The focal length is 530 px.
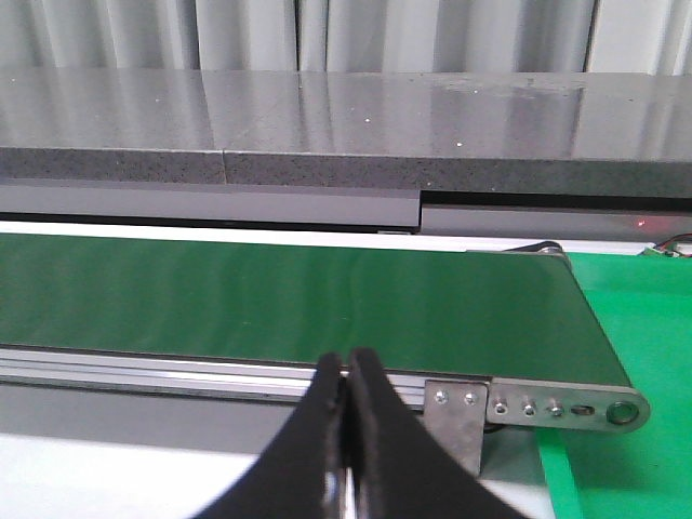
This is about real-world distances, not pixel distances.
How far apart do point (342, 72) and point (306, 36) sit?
110 millimetres

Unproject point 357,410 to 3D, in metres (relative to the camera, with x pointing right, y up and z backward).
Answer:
(0.002, -0.027, -0.089)

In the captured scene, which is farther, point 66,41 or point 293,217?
point 66,41

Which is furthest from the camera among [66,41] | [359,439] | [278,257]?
[66,41]

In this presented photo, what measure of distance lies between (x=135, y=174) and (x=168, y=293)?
28.9 cm

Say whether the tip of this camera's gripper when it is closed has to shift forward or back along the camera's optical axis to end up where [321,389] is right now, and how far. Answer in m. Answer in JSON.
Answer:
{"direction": "back", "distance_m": 0.023}

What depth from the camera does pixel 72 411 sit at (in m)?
0.373

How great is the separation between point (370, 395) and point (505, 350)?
240 millimetres

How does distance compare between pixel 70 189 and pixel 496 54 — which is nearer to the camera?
pixel 70 189

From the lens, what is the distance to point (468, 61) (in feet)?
3.732

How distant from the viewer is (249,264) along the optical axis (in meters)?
0.408

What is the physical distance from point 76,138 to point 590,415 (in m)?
0.610

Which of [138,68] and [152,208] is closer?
[152,208]

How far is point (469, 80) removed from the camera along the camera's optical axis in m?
1.006

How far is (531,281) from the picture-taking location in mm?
382

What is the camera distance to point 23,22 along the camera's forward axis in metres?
1.200

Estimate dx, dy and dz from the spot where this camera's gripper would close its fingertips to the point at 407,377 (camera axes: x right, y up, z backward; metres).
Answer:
(0.033, -0.041, -0.180)

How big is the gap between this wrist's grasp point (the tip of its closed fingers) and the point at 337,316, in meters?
0.229

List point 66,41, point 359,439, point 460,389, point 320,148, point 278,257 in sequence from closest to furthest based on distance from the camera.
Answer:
point 359,439 < point 460,389 < point 278,257 < point 320,148 < point 66,41

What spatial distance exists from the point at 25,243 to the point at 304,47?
32.25 inches

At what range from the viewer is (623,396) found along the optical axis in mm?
280

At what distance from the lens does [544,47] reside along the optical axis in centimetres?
109.6

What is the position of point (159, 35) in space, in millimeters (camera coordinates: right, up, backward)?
(-403, 466, -1182)

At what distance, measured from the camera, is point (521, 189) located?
56.8 centimetres

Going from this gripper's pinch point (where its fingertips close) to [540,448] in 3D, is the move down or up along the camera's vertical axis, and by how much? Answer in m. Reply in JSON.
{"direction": "down", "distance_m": 0.080}

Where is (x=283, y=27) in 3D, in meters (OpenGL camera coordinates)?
(-0.121, 0.454, -1.108)

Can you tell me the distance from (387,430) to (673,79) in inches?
44.88
